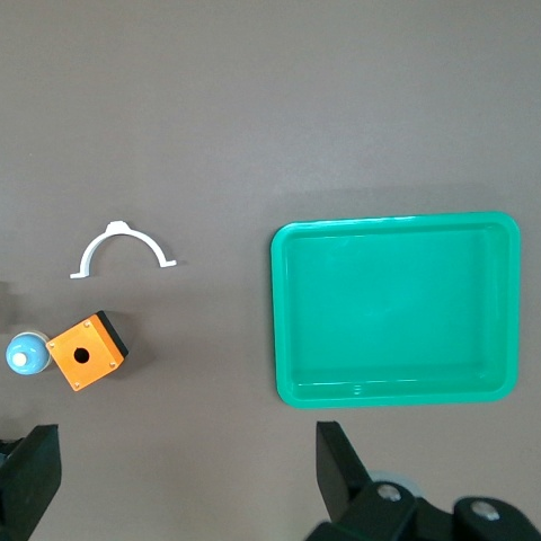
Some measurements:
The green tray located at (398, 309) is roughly 330 millimetres across.
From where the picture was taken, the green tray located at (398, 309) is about 623 millimetres away.
